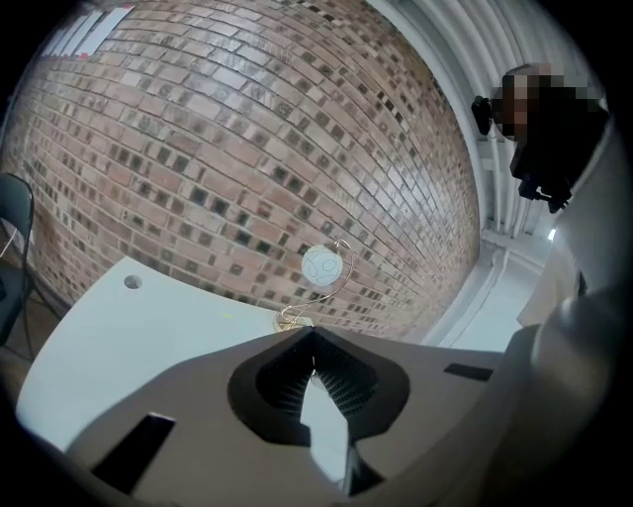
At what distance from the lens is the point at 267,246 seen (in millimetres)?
528

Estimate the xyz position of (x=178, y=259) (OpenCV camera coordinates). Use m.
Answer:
(-0.478, 0.038, 0.427)

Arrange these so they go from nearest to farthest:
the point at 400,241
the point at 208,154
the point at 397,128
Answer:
1. the point at 208,154
2. the point at 397,128
3. the point at 400,241

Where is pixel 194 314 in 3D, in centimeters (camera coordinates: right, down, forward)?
(-35.2, 19.4, 35.6)

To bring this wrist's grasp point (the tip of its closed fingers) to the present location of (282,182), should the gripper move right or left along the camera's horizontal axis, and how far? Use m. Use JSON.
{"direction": "left", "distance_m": 0.107}

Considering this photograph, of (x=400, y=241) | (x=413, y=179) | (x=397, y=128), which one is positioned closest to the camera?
(x=397, y=128)

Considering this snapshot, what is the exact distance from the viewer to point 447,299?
1.75 metres

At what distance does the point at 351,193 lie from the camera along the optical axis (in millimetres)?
561

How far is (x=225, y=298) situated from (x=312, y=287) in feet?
1.22

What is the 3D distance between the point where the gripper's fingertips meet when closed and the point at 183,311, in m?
0.47

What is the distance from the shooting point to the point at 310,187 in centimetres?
49.9

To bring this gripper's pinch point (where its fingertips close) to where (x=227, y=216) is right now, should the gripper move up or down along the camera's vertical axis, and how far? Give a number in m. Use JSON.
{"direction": "up", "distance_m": 0.161}

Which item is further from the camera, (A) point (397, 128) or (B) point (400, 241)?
(B) point (400, 241)

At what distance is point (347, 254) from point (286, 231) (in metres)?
0.31

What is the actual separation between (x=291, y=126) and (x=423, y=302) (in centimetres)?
181.7

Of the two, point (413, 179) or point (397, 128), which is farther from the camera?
point (413, 179)

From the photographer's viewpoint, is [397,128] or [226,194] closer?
[226,194]

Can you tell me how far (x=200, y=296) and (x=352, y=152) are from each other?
0.75 metres

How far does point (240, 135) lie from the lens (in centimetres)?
36.0

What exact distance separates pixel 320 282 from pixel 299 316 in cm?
31.9

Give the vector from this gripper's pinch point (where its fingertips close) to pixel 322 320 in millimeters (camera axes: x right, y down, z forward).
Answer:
(51, 351, 690)

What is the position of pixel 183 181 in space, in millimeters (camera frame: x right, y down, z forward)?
(-396, -209, 350)

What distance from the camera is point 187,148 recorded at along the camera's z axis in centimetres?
31.6

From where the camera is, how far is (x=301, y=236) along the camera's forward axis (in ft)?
1.83

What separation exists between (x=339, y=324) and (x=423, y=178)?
99.7 cm

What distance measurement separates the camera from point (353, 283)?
76.3 centimetres

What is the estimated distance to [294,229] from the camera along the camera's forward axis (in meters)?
0.54
